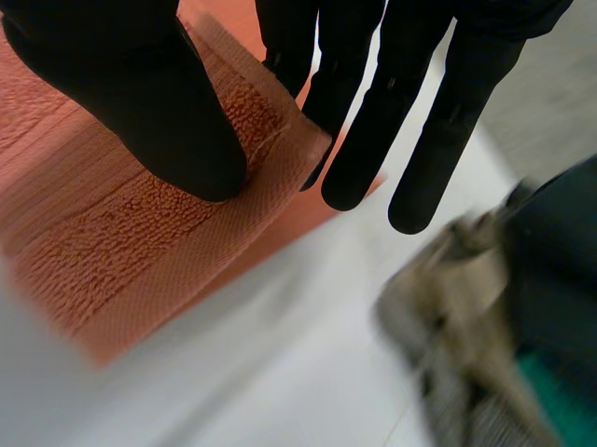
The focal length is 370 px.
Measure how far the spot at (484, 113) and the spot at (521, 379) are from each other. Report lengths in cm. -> 47.0cm
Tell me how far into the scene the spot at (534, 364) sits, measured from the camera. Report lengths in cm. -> 19.5cm
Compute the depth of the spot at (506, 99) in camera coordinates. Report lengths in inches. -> 21.1in
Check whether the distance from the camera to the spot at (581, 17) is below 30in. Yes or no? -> yes
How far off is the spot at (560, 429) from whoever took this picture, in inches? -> 7.5in
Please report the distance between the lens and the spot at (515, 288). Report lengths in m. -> 0.198m
